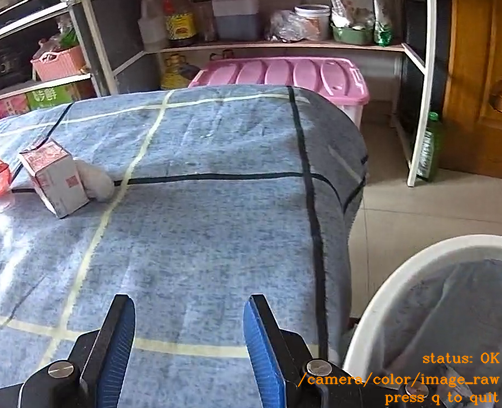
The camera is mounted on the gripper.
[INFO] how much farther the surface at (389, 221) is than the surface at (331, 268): 75.3 centimetres
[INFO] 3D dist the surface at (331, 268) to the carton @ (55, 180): 22.5 centimetres
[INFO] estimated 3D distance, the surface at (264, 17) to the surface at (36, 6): 82.1 centimetres
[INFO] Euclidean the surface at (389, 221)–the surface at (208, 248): 86.7 centimetres
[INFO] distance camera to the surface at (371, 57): 115.7 centimetres
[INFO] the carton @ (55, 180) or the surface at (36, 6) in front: the carton @ (55, 180)
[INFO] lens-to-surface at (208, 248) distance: 22.2 centimetres
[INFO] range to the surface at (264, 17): 113.5 centimetres
